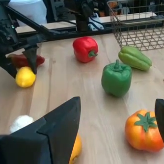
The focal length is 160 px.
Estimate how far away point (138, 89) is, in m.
0.43
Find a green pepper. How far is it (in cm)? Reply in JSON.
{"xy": [116, 78], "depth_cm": 36.4}
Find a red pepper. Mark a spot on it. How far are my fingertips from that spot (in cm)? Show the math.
Where the fingertips would meet: at (120, 103), depth: about 10.9 cm
Red pepper: at (85, 49), depth: about 49.4 cm
Forward = object depth - fingertip depth = 49.4 - 10.9 = 38.5 cm
Right of the fingertips: about -7.0 cm
Down from the fingertips: about -10.2 cm
Distance = sqrt(forward^2 + right^2 + down^2) = sqrt(38.5^2 + (-7.0)^2 + (-10.2)^2) = 40.4 cm
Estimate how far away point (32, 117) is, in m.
0.38
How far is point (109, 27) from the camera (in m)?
0.69
